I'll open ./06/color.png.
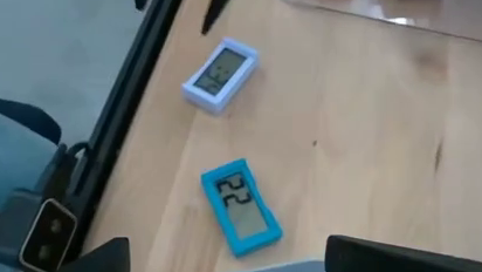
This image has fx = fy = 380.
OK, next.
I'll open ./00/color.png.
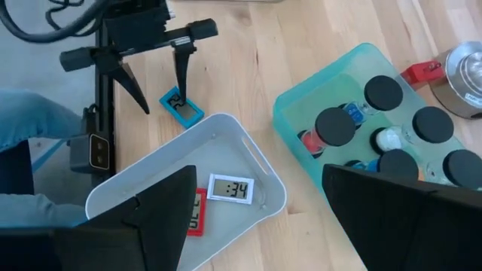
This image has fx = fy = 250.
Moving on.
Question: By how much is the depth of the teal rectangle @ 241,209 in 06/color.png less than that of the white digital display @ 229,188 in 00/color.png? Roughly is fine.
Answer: 8cm.

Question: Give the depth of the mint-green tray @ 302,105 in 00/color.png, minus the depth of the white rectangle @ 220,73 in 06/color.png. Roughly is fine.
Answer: 9cm.

